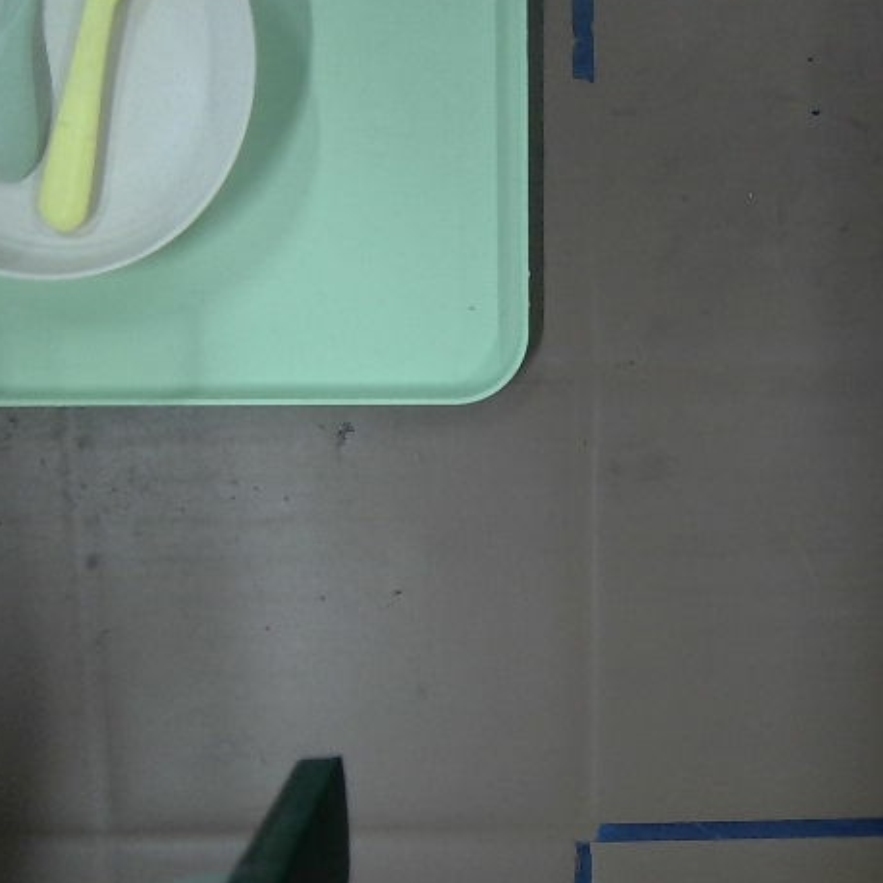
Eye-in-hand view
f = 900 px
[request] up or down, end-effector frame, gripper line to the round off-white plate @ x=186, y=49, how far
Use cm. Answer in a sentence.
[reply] In the tool frame, the up-or-down offset from the tool line to the round off-white plate is 21.5 centimeters up.
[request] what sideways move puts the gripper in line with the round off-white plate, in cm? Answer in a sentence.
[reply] To be in line with the round off-white plate, the fingertips should slide 17.7 centimeters left.
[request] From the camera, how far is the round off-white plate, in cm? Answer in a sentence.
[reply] The scene depth at the round off-white plate is 40.2 centimeters.
